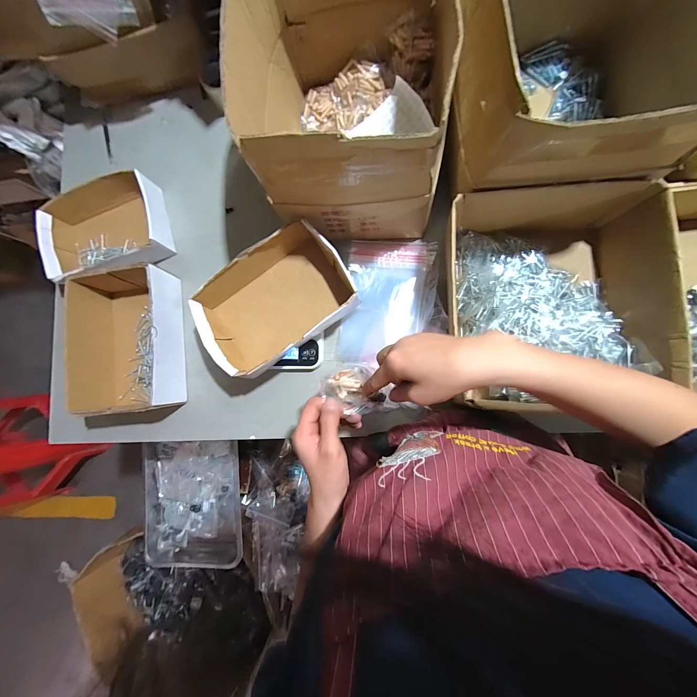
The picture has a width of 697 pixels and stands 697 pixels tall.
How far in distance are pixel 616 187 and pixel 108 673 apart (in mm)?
1774

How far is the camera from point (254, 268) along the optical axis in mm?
528

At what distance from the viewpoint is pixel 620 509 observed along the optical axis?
210 millimetres

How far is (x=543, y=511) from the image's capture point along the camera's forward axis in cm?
21.9

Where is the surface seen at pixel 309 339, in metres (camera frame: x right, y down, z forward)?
(-0.070, -0.016, 0.538)

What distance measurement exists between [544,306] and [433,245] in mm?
206

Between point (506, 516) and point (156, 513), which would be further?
point (156, 513)

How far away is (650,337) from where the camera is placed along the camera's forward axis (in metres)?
0.415

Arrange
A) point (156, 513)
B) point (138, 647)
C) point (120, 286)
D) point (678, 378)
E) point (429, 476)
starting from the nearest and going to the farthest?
point (429, 476)
point (678, 378)
point (120, 286)
point (156, 513)
point (138, 647)

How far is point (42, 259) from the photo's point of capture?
23.09 inches

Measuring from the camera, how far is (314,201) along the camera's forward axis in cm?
45.9

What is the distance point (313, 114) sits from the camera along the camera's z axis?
584 millimetres

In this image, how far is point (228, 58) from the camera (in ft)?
1.192

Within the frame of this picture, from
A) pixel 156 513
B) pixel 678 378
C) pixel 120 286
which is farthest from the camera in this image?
pixel 156 513

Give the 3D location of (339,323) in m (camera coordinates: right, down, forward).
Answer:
(-0.017, -0.047, 0.557)

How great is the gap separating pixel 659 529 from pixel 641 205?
0.443 m

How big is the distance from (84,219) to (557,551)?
918mm

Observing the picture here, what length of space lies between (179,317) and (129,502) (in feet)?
4.739

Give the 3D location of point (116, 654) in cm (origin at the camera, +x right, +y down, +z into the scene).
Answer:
(-75.4, 99.4, 98.2)

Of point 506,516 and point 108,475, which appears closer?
point 506,516

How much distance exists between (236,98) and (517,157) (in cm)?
35.2

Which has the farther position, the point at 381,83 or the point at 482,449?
the point at 381,83

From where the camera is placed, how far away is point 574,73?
0.520m
